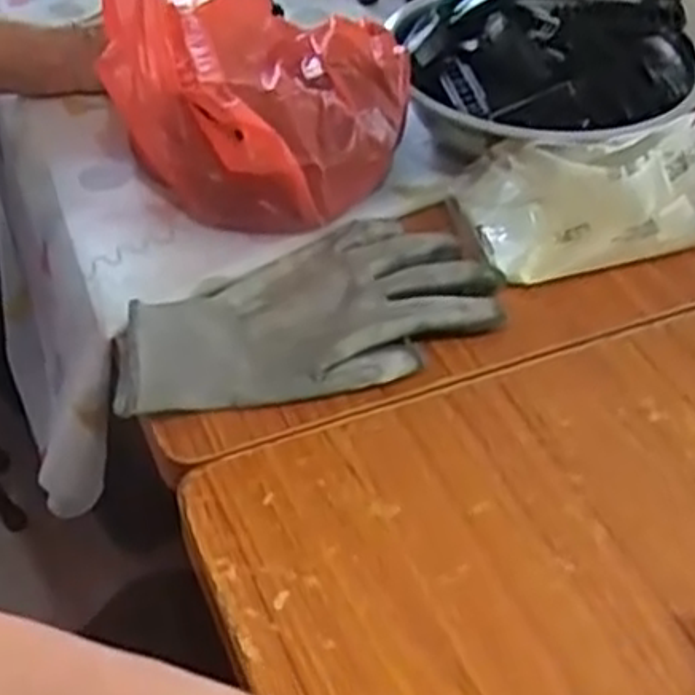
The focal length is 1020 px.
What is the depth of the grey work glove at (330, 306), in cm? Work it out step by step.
Endpoints: (113, 407), (499, 278)
Real span ≈ 22.4 cm
Span in the image = √((499 - 113)² + (407 - 278)²) = 407 px
Distance from the camera = focal length · real span / span in the image = 1020 · 22.4 / 407 = 56.1 cm
